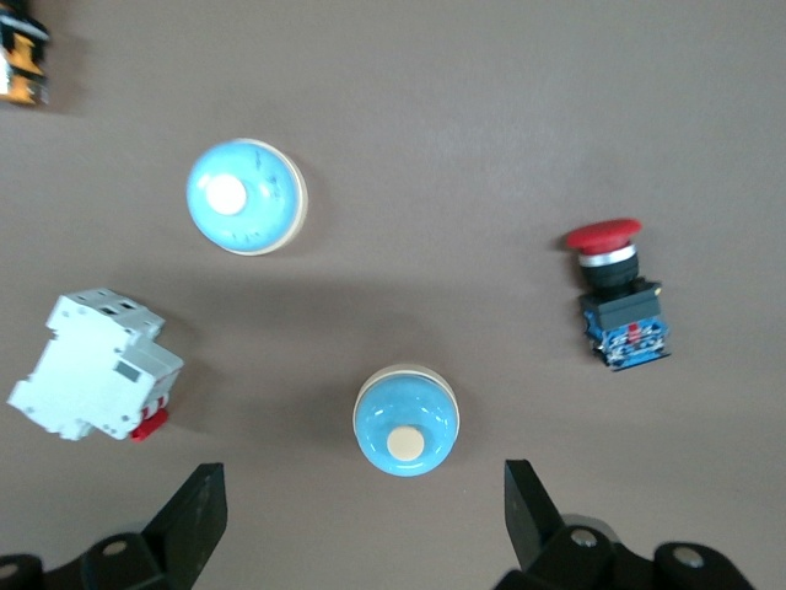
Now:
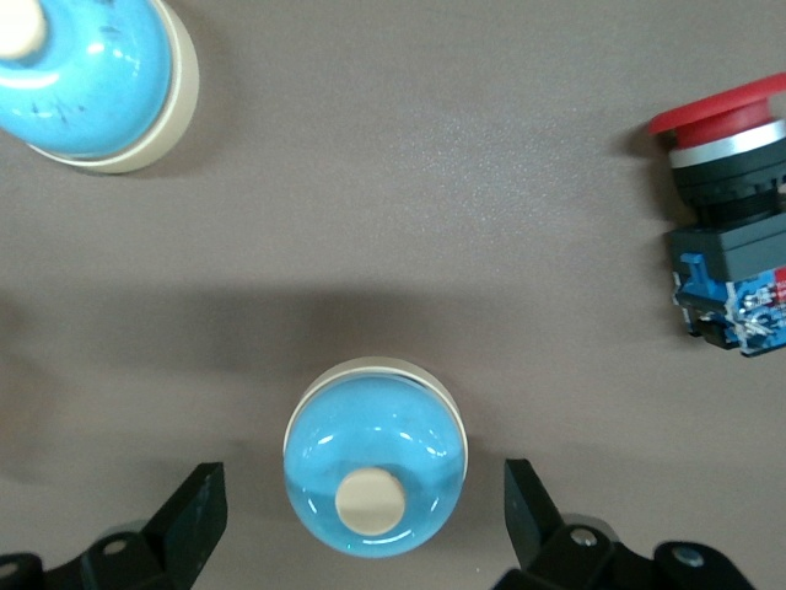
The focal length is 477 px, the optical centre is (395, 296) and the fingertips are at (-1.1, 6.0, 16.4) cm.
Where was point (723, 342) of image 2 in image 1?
[605, 362]
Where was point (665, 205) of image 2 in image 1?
[578, 281]
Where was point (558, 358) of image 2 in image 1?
[514, 366]
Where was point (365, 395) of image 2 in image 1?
[402, 387]
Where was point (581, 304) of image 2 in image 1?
[529, 335]
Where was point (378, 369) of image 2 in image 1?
[410, 372]
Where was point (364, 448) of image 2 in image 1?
[401, 415]
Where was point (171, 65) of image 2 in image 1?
[297, 202]
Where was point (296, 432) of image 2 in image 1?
[362, 406]
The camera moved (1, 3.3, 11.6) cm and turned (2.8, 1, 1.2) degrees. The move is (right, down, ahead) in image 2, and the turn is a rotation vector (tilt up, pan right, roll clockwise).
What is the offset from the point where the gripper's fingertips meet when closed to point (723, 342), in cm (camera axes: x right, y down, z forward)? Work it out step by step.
In image 1: (605, 362)
Lens distortion: small
With the camera's turn undone = (605, 362) rotated by (-2.8, -1, -1.2) degrees = (598, 381)
Parallax in x = 598 - 723 = -125 px
Pixels from centre = 598 - 395 = 203 px
Depth = (focal length * move right - pixels from centre * move ahead) / parallax = (477 * 1 - 203 * 11.6) / (-125) = (477 - 2354.8) / (-125) = -1877.8 / (-125) = 15.0 cm
Right of the camera: about 10.5 cm
Down from the camera: about 1.4 cm
Offset = (right, down, depth) - fingertips = (10.5, 1.4, 15.0) - (-1.1, 6.0, 16.4) = (11.6, -4.6, -1.4) cm
Between the fingers? no
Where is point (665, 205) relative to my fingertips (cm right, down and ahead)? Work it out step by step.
In image 1: (578, 281)
Lens distortion: small
With the camera's turn undone = (578, 281) rotated by (-2.8, -1, -1.2) degrees = (568, 301)
Parallax in x = 568 - 665 = -97 px
Pixels from centre = 568 - 395 = 173 px
Depth = (focal length * move right - pixels from centre * move ahead) / parallax = (477 * 1 - 173 * 11.6) / (-97) = (477 - 2006.8) / (-97) = -1529.8 / (-97) = 15.8 cm
Right of the camera = (x - centre x) * depth / focal length = (665 - 395) * 15.8 / 477 = 8.9 cm
Down from the camera = (y - centre y) * depth / focal length = (205 - 296) * 15.8 / 477 = -3.0 cm
Offset = (right, down, depth) - fingertips = (8.9, -3.0, 15.8) - (-1.1, 6.0, 16.4) = (10.0, -9.0, -0.6) cm
Between the fingers? no
